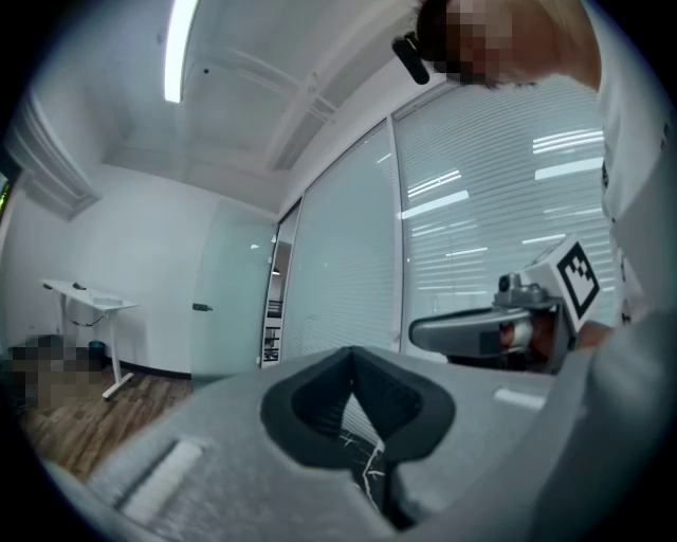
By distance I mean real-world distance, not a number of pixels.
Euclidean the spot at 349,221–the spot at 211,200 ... 2.08 metres
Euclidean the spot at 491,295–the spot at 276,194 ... 2.89 metres
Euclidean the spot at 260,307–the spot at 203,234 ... 1.20 metres
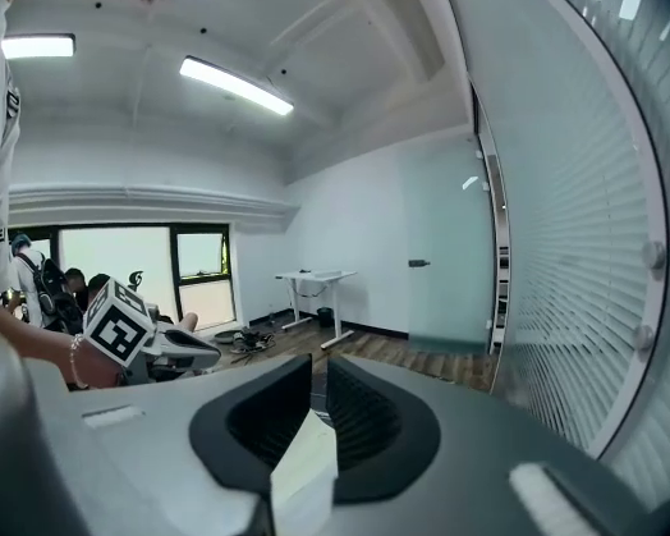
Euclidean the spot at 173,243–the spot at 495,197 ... 4.14 metres
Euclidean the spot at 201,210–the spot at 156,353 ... 3.01 metres
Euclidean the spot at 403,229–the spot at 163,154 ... 3.32 metres
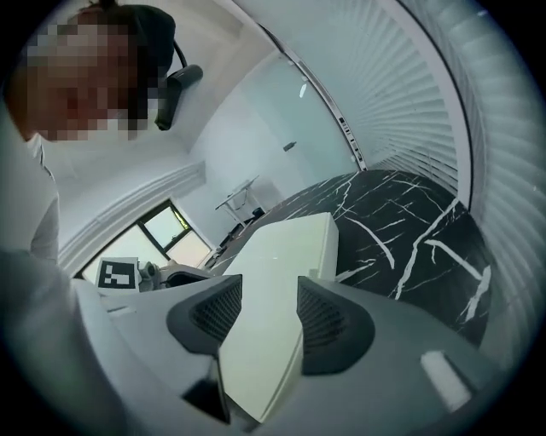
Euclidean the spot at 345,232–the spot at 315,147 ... 1.92 metres
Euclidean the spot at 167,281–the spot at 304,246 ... 0.25 metres
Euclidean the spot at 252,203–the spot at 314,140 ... 1.98 metres
